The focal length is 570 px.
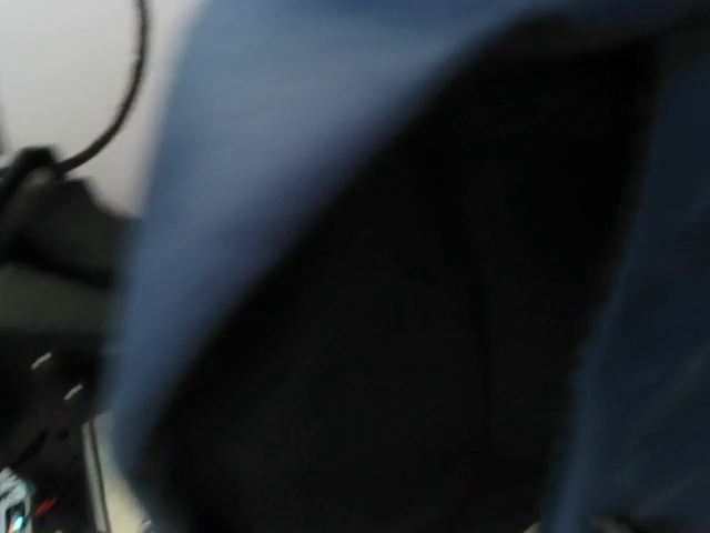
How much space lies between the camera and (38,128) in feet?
1.977

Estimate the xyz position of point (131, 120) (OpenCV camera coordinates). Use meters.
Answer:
(-0.266, -0.178, 0.652)

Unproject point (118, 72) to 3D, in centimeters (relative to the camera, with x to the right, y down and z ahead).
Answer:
(-27.3, -22.9, 61.9)

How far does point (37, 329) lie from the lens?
0.146 m

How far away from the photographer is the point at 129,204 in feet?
2.299

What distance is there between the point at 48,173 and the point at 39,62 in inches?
19.49

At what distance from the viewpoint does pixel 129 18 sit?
0.598m

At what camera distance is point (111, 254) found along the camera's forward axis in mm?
167

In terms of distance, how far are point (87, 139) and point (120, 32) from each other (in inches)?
5.22

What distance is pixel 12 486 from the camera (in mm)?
569

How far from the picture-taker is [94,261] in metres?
0.164

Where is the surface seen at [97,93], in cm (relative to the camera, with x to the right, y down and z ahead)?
(-29.8, -20.4, 61.9)

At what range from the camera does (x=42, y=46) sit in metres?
0.567

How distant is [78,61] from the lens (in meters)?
0.593

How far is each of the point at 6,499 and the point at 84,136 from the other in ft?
1.421

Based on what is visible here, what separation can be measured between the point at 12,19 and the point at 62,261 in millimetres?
542
